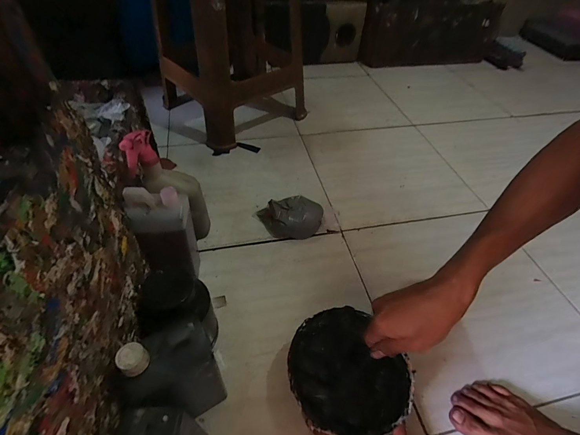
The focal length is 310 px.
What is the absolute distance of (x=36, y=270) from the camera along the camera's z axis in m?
0.216

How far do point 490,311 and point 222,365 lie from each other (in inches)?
18.05

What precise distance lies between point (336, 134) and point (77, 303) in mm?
860

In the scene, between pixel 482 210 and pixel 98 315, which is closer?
pixel 98 315

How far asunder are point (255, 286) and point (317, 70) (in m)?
1.050

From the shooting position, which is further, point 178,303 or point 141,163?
point 141,163

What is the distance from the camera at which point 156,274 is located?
42.0 cm

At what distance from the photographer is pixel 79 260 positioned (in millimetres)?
278

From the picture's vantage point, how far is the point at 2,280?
0.184m

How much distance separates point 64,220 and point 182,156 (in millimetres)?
652

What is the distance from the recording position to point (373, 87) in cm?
114.5

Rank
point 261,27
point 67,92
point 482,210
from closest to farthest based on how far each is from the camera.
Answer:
point 67,92
point 482,210
point 261,27

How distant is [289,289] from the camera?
0.623 m

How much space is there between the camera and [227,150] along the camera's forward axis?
89.7cm

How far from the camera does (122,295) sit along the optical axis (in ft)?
1.259

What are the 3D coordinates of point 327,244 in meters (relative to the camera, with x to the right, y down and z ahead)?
(0.081, 0.058, 0.674)

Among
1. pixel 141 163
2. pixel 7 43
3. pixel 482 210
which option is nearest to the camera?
pixel 7 43

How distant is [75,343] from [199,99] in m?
0.735

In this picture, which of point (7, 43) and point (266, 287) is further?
point (266, 287)

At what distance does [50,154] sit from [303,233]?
0.493 m

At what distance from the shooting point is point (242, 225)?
0.712m

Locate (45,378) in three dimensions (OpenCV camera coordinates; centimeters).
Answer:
(-17.2, 11.3, 21.7)

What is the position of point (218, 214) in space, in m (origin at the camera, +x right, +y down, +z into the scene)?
(-0.166, -0.007, 0.722)
